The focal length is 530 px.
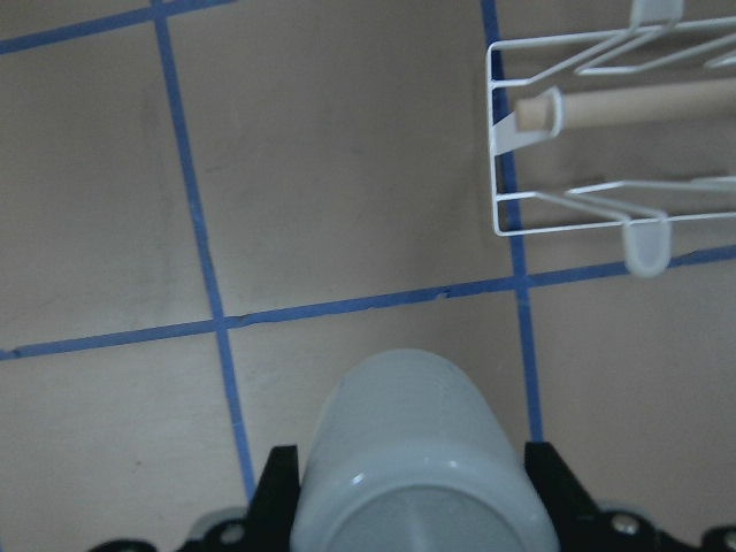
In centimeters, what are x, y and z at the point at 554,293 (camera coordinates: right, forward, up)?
(13.8, 40.0, -1.3)

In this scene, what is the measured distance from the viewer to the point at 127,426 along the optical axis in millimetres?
450

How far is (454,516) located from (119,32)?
42.1 centimetres

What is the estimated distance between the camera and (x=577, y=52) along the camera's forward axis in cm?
37.0

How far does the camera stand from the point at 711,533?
0.10m

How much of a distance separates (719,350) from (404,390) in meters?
0.34

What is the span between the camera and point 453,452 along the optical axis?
4.95 inches

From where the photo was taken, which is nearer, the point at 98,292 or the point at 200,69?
the point at 200,69

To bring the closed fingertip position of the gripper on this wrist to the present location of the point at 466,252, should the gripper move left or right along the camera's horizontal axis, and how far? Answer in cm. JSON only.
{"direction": "right", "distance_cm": 6.0}

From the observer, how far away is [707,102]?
0.695 ft

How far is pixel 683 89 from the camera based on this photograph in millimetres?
213

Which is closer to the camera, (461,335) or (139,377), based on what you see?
(461,335)

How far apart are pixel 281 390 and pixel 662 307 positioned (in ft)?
0.98

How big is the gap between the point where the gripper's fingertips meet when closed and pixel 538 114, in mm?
146

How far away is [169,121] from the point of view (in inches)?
16.01

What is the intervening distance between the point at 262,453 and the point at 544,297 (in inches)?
10.19

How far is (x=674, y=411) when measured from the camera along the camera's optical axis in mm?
405

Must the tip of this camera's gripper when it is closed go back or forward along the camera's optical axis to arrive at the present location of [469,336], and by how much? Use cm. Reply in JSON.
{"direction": "forward", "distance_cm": 25.1}

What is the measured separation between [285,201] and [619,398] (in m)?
0.29

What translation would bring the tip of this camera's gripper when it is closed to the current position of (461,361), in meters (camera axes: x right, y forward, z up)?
(0.059, 0.255, -0.009)

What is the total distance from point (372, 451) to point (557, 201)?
0.31 meters

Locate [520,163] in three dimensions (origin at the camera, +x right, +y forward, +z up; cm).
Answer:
(10.8, 38.7, 8.1)

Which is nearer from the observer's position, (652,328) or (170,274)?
(652,328)

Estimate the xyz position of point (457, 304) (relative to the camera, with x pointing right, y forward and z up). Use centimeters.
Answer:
(6.6, 40.8, -2.1)

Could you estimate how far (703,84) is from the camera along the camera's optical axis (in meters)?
0.21
